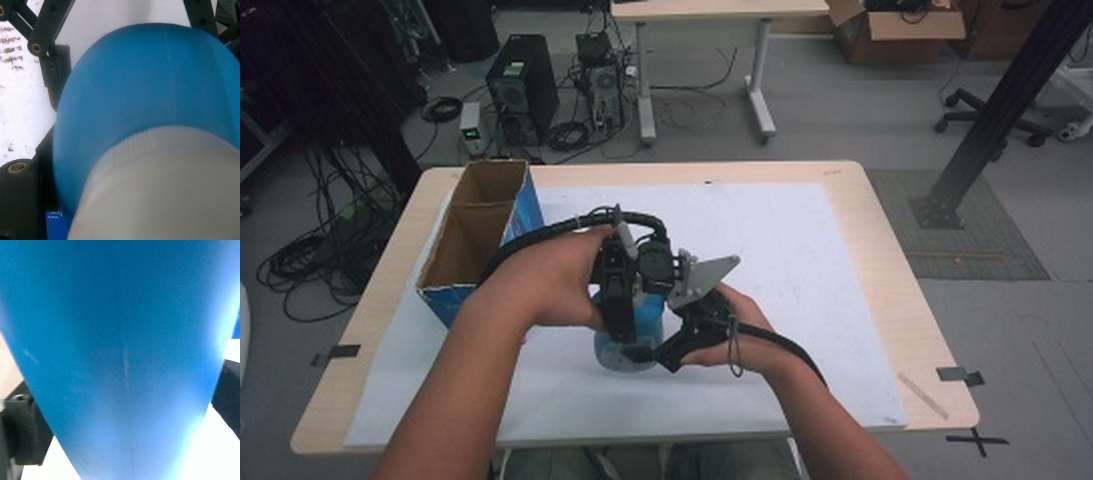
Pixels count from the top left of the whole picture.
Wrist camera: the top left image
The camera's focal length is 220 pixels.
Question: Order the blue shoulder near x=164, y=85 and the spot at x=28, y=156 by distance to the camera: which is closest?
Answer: the blue shoulder near x=164, y=85

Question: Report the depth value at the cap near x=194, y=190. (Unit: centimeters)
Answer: 5.6 centimeters

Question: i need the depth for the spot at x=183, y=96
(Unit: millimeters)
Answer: 81 millimeters

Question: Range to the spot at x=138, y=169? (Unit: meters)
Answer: 0.061 meters

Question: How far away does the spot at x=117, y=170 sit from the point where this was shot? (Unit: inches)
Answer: 2.5 inches

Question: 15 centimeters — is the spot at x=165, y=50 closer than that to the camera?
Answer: yes

